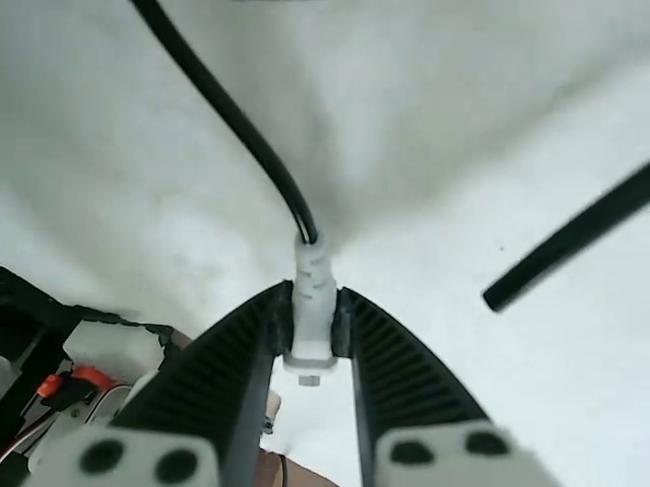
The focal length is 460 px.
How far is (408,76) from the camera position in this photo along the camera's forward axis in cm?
8.9

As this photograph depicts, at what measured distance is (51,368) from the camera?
0.874ft

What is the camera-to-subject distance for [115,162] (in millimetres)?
135

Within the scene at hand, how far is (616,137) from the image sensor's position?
0.279 ft

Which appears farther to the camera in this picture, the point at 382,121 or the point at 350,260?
the point at 350,260

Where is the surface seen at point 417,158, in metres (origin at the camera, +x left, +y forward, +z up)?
(-0.022, 0.102, 0.017)

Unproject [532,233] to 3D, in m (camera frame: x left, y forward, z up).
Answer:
(-0.050, 0.107, 0.001)

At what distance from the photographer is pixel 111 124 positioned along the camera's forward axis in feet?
0.408

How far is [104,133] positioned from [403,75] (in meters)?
0.085

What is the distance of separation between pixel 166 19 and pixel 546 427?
0.178 meters

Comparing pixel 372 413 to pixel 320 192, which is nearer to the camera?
pixel 372 413

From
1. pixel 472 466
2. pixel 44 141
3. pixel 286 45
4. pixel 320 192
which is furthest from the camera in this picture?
pixel 44 141

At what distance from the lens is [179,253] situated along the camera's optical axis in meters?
0.161

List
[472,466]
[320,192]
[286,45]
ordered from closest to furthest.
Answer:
1. [472,466]
2. [286,45]
3. [320,192]

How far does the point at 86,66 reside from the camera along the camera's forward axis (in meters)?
0.112

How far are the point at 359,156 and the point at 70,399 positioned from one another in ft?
0.784

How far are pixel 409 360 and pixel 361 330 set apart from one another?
0.017m

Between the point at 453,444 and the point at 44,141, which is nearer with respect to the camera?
the point at 453,444

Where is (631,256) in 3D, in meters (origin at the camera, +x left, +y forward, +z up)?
(-0.070, 0.103, -0.004)

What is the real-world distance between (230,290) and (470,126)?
108 mm

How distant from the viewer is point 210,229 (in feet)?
0.477

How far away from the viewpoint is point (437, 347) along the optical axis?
155 millimetres

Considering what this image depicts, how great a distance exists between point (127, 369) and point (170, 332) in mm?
45
